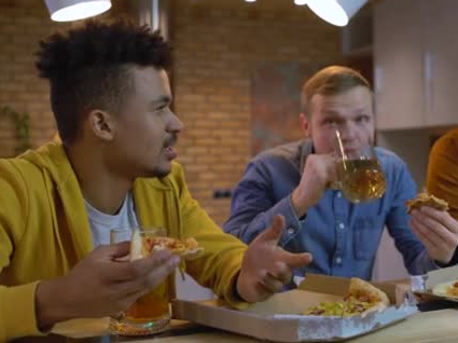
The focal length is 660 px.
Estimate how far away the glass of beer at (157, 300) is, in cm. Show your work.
Opposite edges: (140, 230), (140, 335)
True size ≈ 19.6 cm
Size in pixels = 335 - 230 = 105 px
Depth = focal length · true size / size in pixels = 660 · 19.6 / 105 = 123.2 cm
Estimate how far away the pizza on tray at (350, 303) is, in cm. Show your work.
Opposite edges: (309, 308), (387, 306)
True size ≈ 14.7 cm
Size in pixels = √((387 - 309)² + (308 - 306)²) = 78 px
Depth = focal length · true size / size in pixels = 660 · 14.7 / 78 = 124.4 cm
